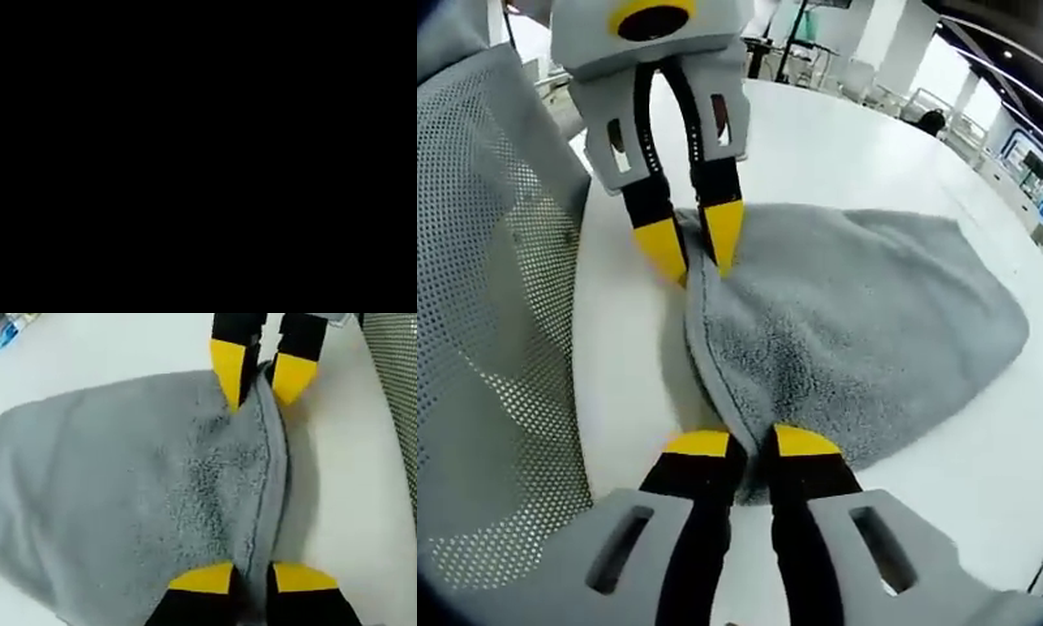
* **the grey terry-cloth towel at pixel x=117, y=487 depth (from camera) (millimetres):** 163
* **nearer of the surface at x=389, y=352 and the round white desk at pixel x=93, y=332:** surface at x=389, y=352
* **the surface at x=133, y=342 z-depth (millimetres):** 267
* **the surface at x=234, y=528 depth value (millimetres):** 126
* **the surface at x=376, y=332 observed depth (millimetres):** 159
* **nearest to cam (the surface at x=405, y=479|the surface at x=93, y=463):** surface at x=405, y=479
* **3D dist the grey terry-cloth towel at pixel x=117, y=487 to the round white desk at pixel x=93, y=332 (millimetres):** 279
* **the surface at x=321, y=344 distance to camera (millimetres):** 113
